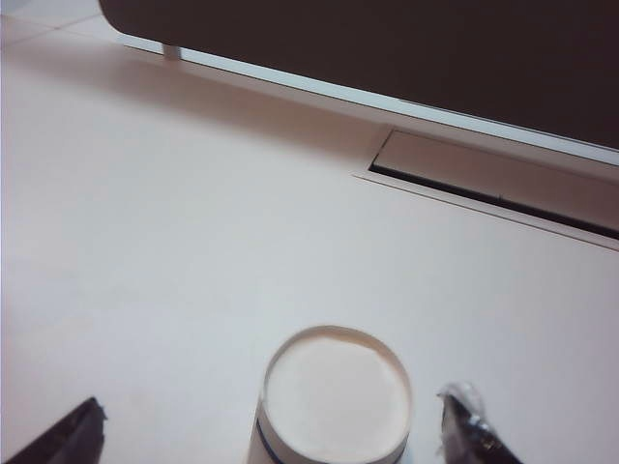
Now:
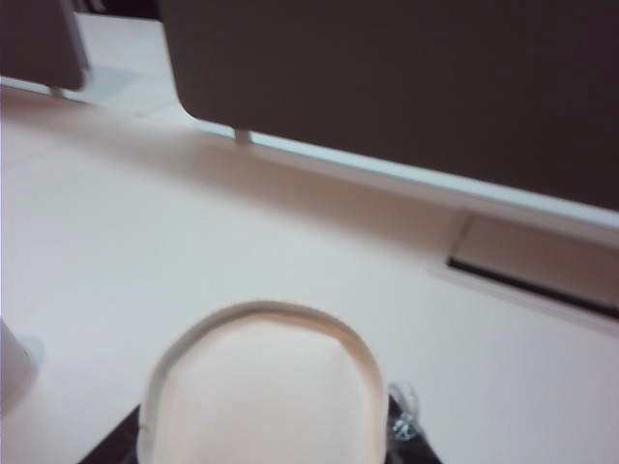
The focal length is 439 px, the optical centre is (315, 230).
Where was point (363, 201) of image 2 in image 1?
[294, 116]
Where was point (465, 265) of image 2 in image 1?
[385, 170]
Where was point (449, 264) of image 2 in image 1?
[371, 169]
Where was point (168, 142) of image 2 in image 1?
[90, 56]
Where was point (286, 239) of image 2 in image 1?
[223, 149]
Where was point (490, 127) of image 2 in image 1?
[409, 44]
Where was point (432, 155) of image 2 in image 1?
[358, 71]
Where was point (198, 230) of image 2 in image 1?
[134, 142]
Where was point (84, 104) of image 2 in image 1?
out of view
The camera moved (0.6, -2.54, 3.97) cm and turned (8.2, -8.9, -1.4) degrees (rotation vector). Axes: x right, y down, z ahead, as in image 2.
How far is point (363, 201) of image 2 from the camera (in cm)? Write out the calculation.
Match in image 1: (294, 116)
Lens distortion: small
Corrected for the turn = (294, 116) rotated by (-8.2, 8.9, 1.4) degrees = (364, 181)
Parallax in y = 181 - 201 = -20 px
Pixels from centre = 181 - 230 = -49 px
Depth = (focal length * move down - pixels from centre * move ahead) / parallax = (439 * (-2.54) - (-49) * 3.97) / (-20) = (-1115.06 - (-194.53)) / (-20) = -920.53 / (-20) = 46.0 cm
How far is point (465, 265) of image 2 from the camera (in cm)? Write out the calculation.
Match in image 1: (385, 170)
Lens distortion: small
Corrected for the turn = (385, 170) rotated by (-8.2, 8.9, 1.4) degrees = (457, 235)
Parallax in y = 235 - 265 = -30 px
Pixels from centre = 235 - 230 = 5 px
Depth = (focal length * move down - pixels from centre * move ahead) / parallax = (439 * (-2.54) - 5 * 3.97) / (-30) = (-1115.06 - 19.85) / (-30) = -1134.91 / (-30) = 37.8 cm
